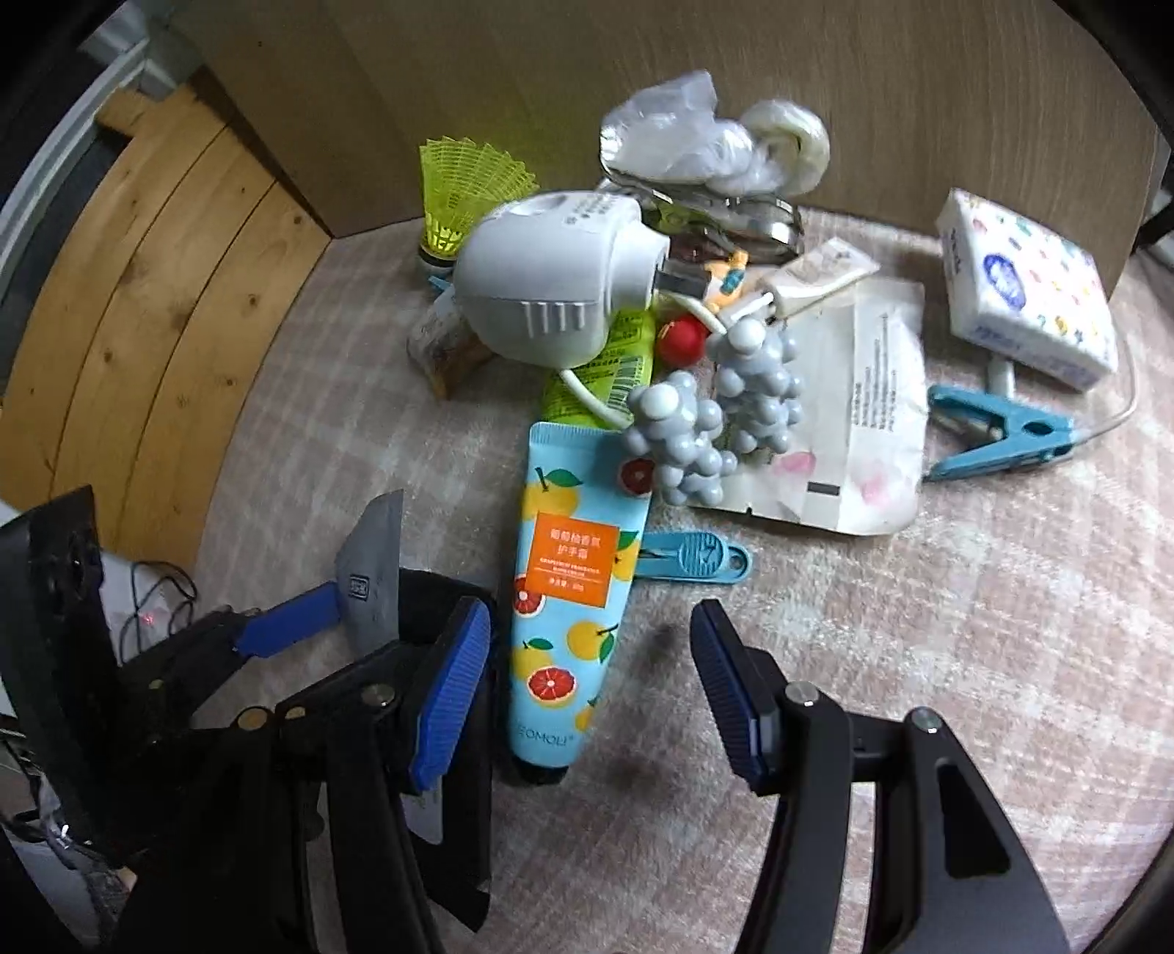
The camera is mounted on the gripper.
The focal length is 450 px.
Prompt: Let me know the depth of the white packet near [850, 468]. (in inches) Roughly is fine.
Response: 5 inches

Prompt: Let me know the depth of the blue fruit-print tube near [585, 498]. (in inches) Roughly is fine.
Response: 5 inches

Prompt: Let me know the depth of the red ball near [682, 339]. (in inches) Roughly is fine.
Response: 6 inches

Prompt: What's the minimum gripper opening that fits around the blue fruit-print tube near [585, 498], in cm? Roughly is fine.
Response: 3 centimeters

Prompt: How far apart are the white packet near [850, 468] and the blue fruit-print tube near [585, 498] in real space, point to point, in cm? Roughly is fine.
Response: 8 centimeters

